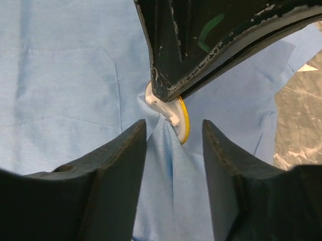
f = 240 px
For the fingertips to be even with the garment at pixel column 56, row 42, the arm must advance one hundred thirteen millimetres.
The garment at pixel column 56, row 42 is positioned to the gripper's left.
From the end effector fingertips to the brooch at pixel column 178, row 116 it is nineteen millimetres.
